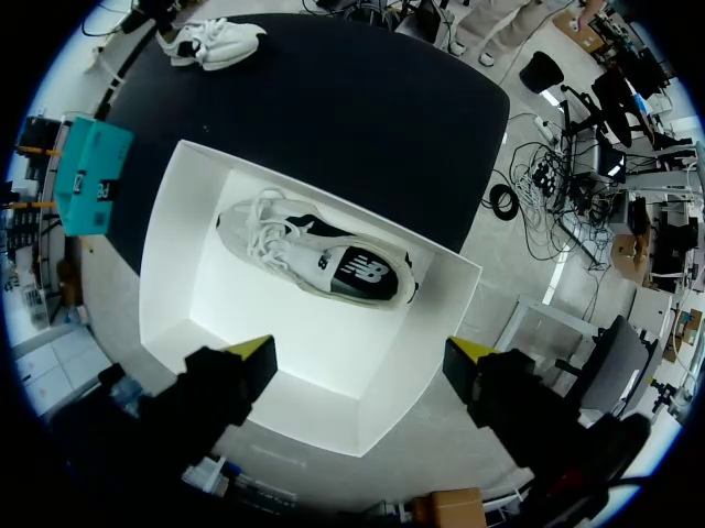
**Question:** distance from camera to the shoebox @ x=176, y=276?
**Answer:** 29.4 cm

**Question:** In this picture, how far from the camera is the spot at pixel x=409, y=282?
**Answer:** 24.4 cm

**Question:** The spot at pixel x=501, y=284 further away than the spot at pixel x=370, y=275?
**Answer:** yep

**Question:** How far does the camera sit from the spot at pixel x=458, y=174?
**Answer:** 33.2 cm

**Question:** Depth comparison between the spot at pixel x=376, y=136 and the spot at pixel x=282, y=250: which is farther?
**Answer:** the spot at pixel x=376, y=136

**Question:** Is the spot at pixel x=556, y=276 more than 67 cm from where the picture was taken?
**Answer:** yep

